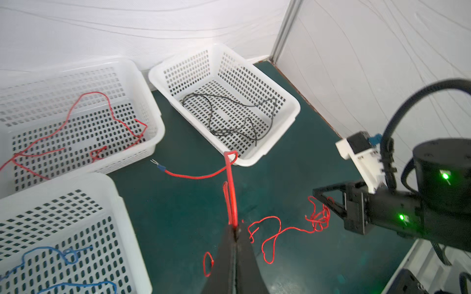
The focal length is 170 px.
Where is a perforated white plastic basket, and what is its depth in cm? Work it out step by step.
Position in the image: (297, 112)
Edge pixels: (176, 55), (276, 141)
Size in pixels = sqrt((276 - 176)^2 + (141 - 55)^2) = 132 px
Real size ≈ 35.4 cm
Distance = focal length * real size / size in pixels = 170 * 35.4 / 132 = 45.6 cm
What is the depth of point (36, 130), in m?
0.40
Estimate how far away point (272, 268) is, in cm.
34.9
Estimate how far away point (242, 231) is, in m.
0.09
